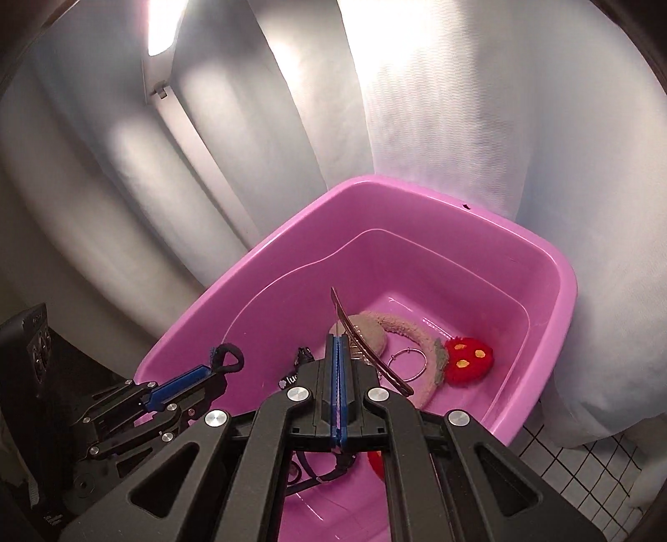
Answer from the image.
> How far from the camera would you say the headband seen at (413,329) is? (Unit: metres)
0.31 m
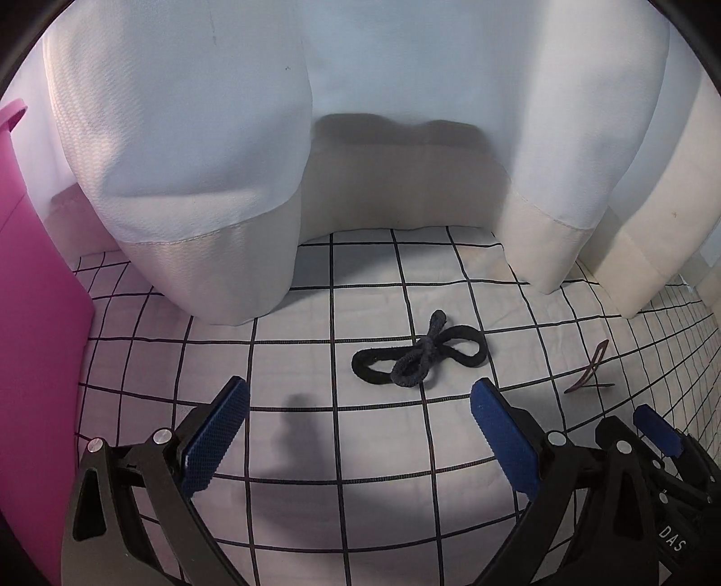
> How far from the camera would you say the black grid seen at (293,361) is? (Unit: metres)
0.16 m
